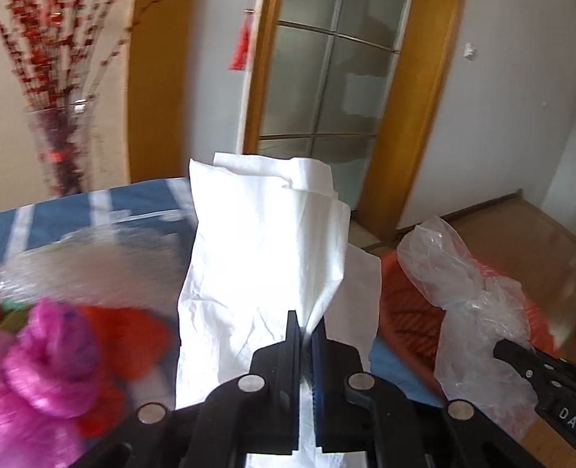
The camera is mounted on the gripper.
(1) How far into the scene is pixel (x=289, y=13), counting from the camera? Measure in meters.
Solution: 1.07 m
(2) What margin of depth does pixel (x=500, y=76) have over pixel (x=479, y=32)? Measure in meters.
Solution: 0.33 m
(3) Who is nearer to the camera, pixel (x=342, y=148) or pixel (x=464, y=178)?
Solution: pixel (x=342, y=148)
